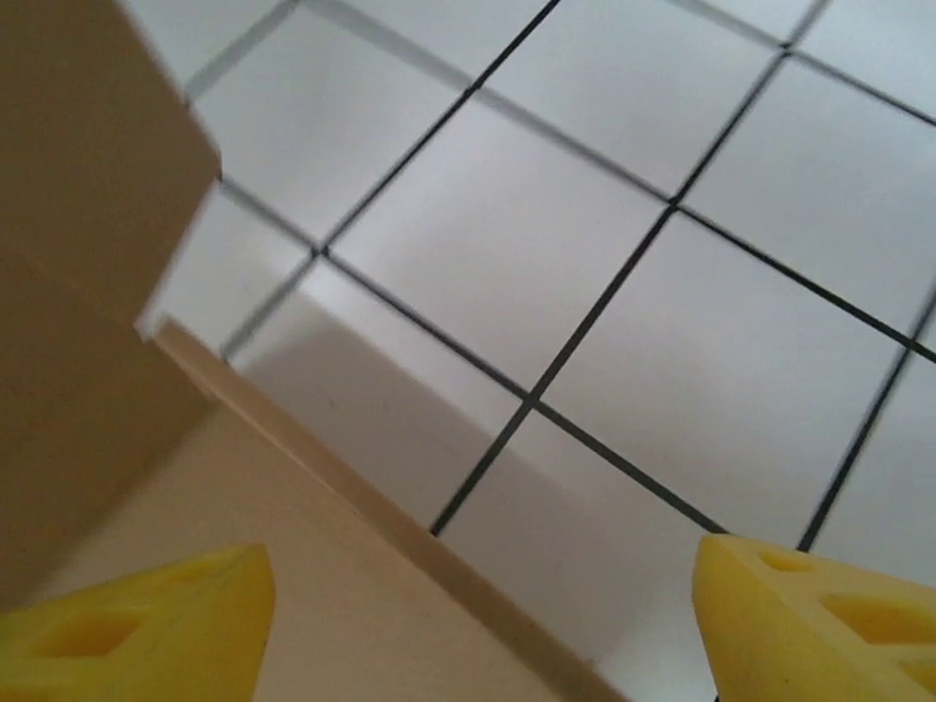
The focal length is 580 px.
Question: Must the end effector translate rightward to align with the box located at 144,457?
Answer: no

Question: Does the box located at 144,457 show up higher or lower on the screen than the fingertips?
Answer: The box located at 144,457 is higher in the 2D image.

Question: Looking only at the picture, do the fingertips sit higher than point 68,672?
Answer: Yes.

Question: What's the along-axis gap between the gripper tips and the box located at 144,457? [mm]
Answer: Around 85 mm forward.

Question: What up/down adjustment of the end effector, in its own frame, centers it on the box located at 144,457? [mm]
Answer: Go 41 mm down.

